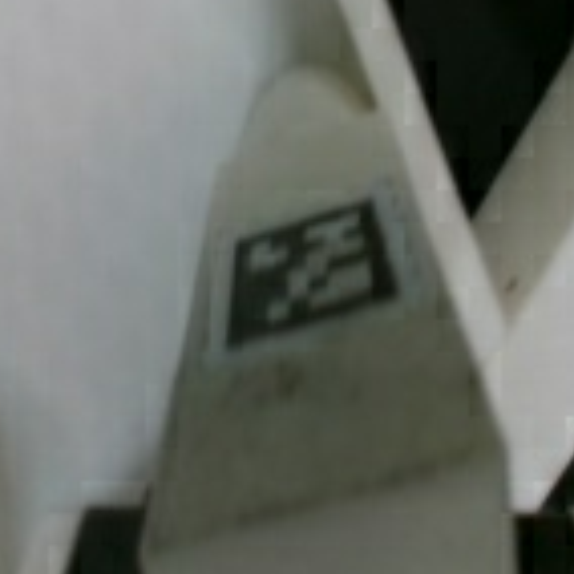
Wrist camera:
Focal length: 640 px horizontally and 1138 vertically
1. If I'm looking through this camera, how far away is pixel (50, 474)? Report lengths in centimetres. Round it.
approximately 14 centimetres
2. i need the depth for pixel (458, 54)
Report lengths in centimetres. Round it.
approximately 13 centimetres
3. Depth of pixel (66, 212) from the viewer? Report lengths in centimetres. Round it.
approximately 13 centimetres
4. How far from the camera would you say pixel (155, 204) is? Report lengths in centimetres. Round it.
approximately 13 centimetres
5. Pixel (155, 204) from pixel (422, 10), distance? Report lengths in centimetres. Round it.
approximately 6 centimetres
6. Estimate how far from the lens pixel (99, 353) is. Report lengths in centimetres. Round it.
approximately 14 centimetres
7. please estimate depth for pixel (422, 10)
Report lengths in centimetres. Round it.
approximately 13 centimetres
